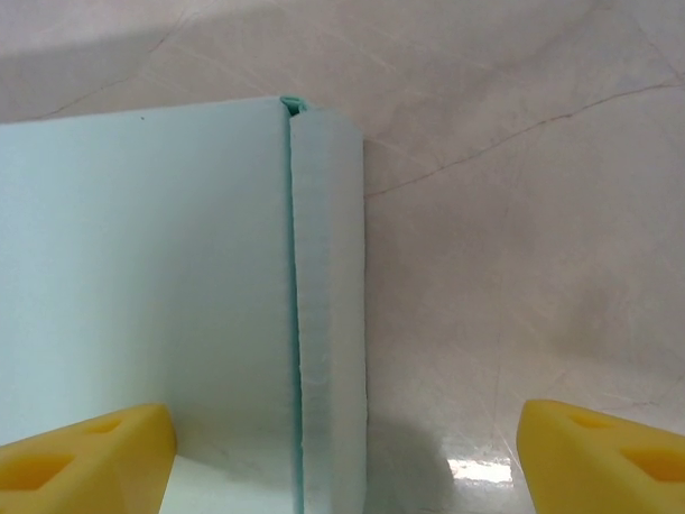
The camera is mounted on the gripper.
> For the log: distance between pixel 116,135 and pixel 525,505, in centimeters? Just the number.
13.5
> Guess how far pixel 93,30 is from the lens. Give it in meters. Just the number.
0.133
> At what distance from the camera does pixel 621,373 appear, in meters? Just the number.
0.107
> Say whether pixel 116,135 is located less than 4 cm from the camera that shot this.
no
